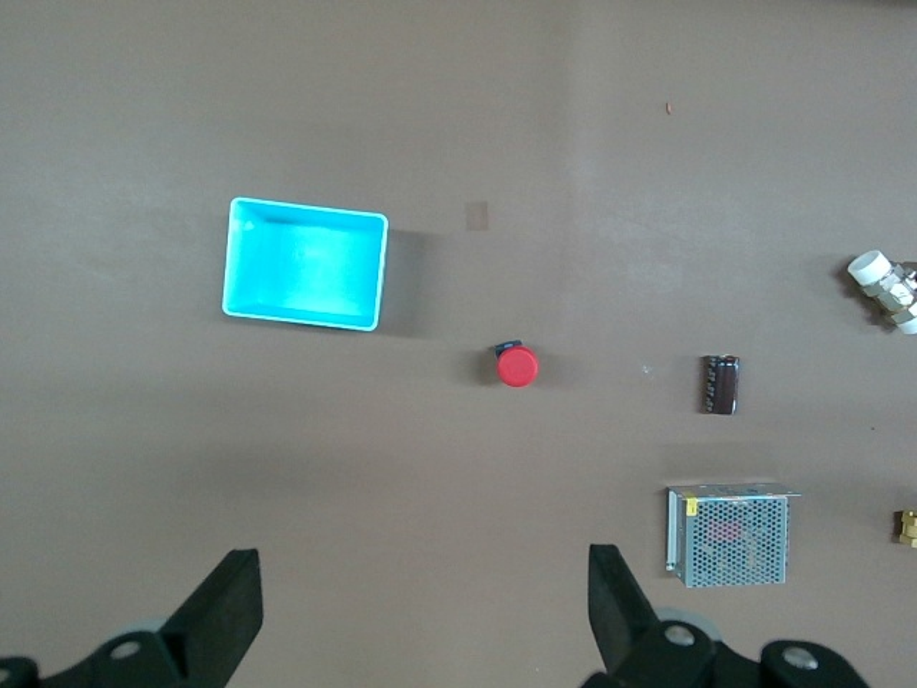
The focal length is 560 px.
Do I correct left or right to get aligned with the cyan box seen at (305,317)?
Left
What's the approach-axis offset to the red button from the fingertips?
35.9 centimetres
distance left right from fingers to the red button?
Right 6.0 centimetres
Is the gripper going to be short of the cyan box even after moving 80 centimetres in the direction it points?
No
